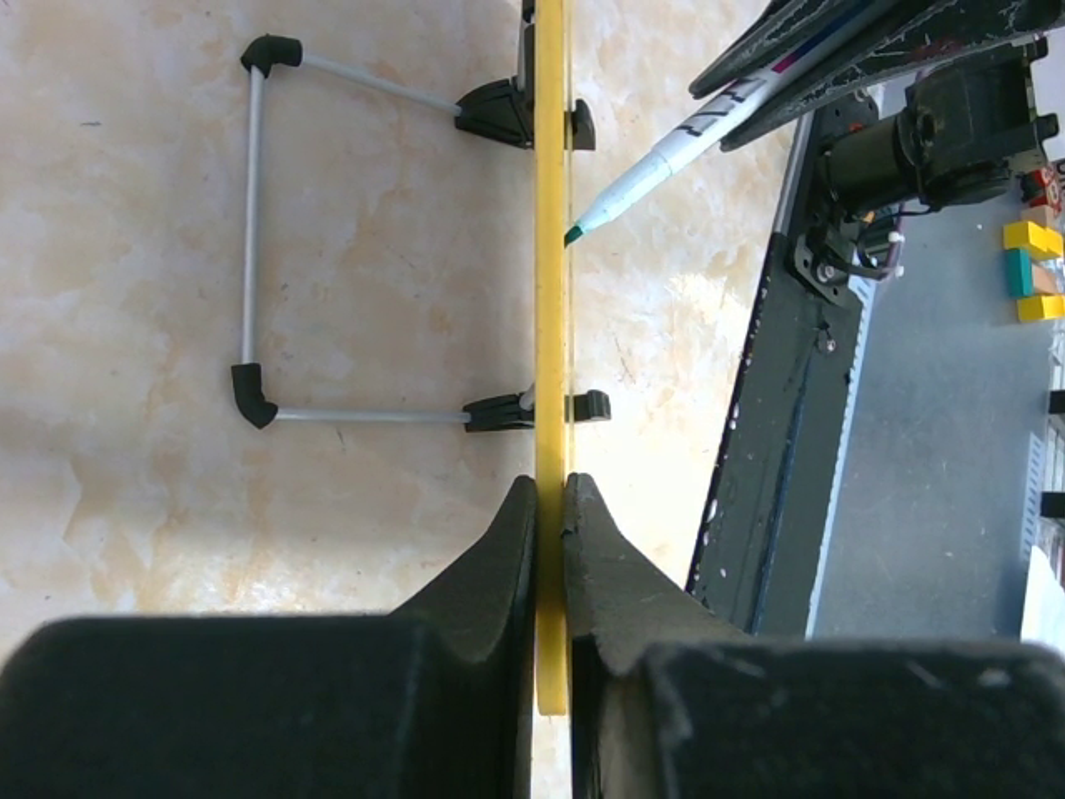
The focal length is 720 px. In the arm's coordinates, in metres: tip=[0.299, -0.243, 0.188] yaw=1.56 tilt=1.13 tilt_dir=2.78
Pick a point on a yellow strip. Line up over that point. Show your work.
Yellow strip: pixel (544, 292)
Where the gripper would land: (299, 498)
Gap right in the image ≈ -0.009 m, after correcting for the viewing angle (in raw pixels, the point is right of the landing spot)
Gap up in the image ≈ 0.039 m
Image right, in the arm's axes = (cos(yaw), sin(yaw)) = (cos(1.56), sin(1.56)) = (0.011, 1.000)
Image up, in the arm's axes = (-sin(yaw), cos(yaw)) = (-1.000, 0.011)
Move = gap right * image right + gap up * image up = -0.009 * (0.011, 1.000) + 0.039 * (-1.000, 0.011) = (-0.039, -0.009) m
Target = tip + move = (0.299, -0.243) + (-0.039, -0.009) = (0.260, -0.252) m
Distance to move = sqrt((-0.039)^2 + (-0.009)^2) = 0.040 m
Lined up already (within 0.02 m)? 0.040 >= 0.02, so no
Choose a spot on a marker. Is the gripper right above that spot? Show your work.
Marker: pixel (751, 90)
Where the gripper would land: (299, 498)
Gap right in the image ≈ 0.059 m
Gap up in the image ≈ 0.109 m
Image right, in the arm's axes = (cos(yaw), sin(yaw)) = (cos(1.56), sin(1.56)) = (0.011, 1.000)
Image up, in the arm's axes = (-sin(yaw), cos(yaw)) = (-1.000, 0.011)
Move = gap right * image right + gap up * image up = 0.059 * (0.011, 1.000) + 0.109 * (-1.000, 0.011) = (-0.108, 0.060) m
Target = tip + move = (0.299, -0.243) + (-0.108, 0.060) = (0.191, -0.183) m
Distance to move = sqrt((-0.108)^2 + 0.060^2) = 0.124 m
Lined up (within 0.02 m)? 0.124 >= 0.02, so no
